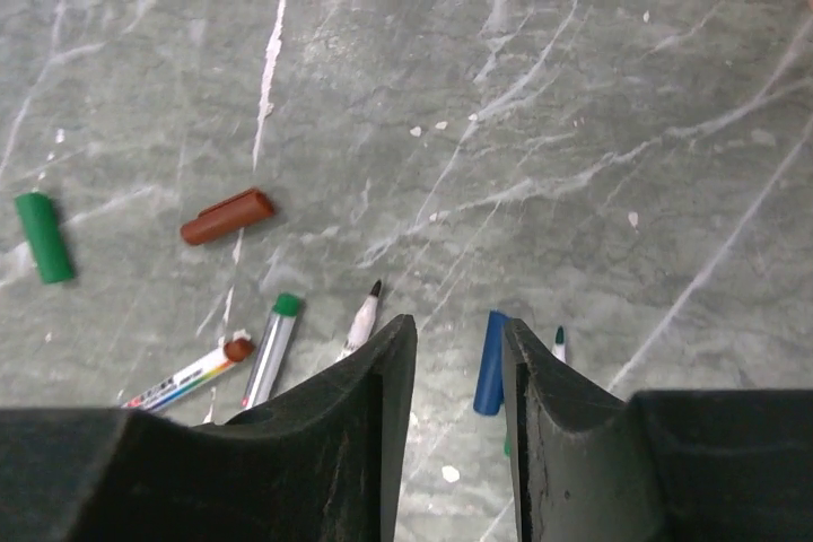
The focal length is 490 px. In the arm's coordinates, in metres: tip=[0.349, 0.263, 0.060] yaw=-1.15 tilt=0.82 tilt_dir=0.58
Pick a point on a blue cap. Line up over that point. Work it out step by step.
Blue cap: at (490, 361)
Spot straight below the gripper: (486, 306)
Offset right in the picture: about 0.003 m
Offset up in the picture: about -0.021 m
Picture right, in the arm's axes = (cos(yaw), sin(yaw)) = (cos(-1.15), sin(-1.15)) = (0.408, -0.913)
Picture up, in the arm's axes = (-sin(yaw), cos(yaw)) = (0.913, 0.408)
Move = offset right * picture right + offset up * picture up = 0.003 * (0.408, -0.913) + (-0.021) * (0.913, 0.408) = (-0.018, -0.011) m
New position = tip + move = (0.349, 0.263) + (-0.018, -0.011) = (0.331, 0.252) m
Distance to move = sqrt((-0.018)^2 + (-0.011)^2) = 0.021 m
Lined up already (within 0.02 m)? 0.021 >= 0.02, so no
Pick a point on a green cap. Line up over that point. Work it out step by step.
Green cap: at (44, 237)
Spot straight below the gripper: (486, 306)
Offset right in the picture: about -0.206 m
Offset up in the picture: about 0.029 m
Picture right, in the arm's axes = (cos(yaw), sin(yaw)) = (cos(-1.15), sin(-1.15)) = (0.408, -0.913)
Picture up, in the arm's axes = (-sin(yaw), cos(yaw)) = (0.913, 0.408)
Move = offset right * picture right + offset up * picture up = -0.206 * (0.408, -0.913) + 0.029 * (0.913, 0.408) = (-0.058, 0.200) m
New position = tip + move = (0.349, 0.263) + (-0.058, 0.200) = (0.291, 0.463) m
Distance to move = sqrt((-0.058)^2 + 0.200^2) = 0.208 m
Lined up already (within 0.02 m)? 0.208 >= 0.02, so no
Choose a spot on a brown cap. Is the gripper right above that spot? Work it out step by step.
Brown cap: at (226, 217)
Spot straight below the gripper: (486, 306)
Offset right in the picture: about -0.111 m
Offset up in the picture: about 0.036 m
Picture right, in the arm's axes = (cos(yaw), sin(yaw)) = (cos(-1.15), sin(-1.15)) = (0.408, -0.913)
Picture up, in the arm's axes = (-sin(yaw), cos(yaw)) = (0.913, 0.408)
Move = offset right * picture right + offset up * picture up = -0.111 * (0.408, -0.913) + 0.036 * (0.913, 0.408) = (-0.012, 0.116) m
New position = tip + move = (0.349, 0.263) + (-0.012, 0.116) = (0.337, 0.379) m
Distance to move = sqrt((-0.012)^2 + 0.116^2) = 0.117 m
Lined up (within 0.02 m)? 0.117 >= 0.02, so no
